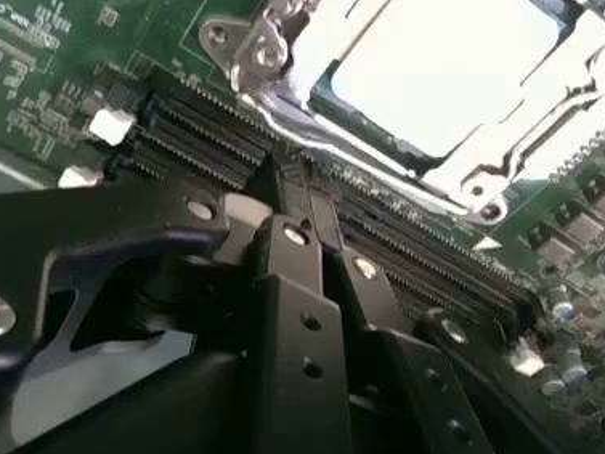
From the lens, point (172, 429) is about 7.1 cm away.
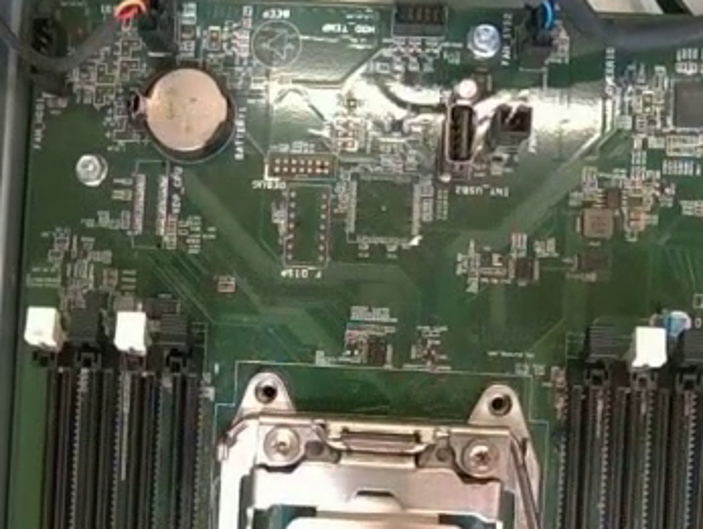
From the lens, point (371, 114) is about 20.1 cm away.
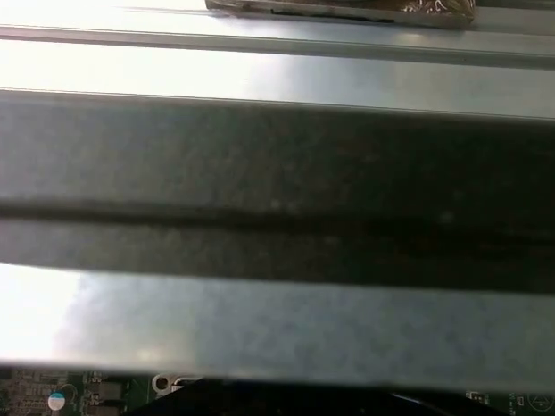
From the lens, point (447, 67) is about 21.3 cm away.
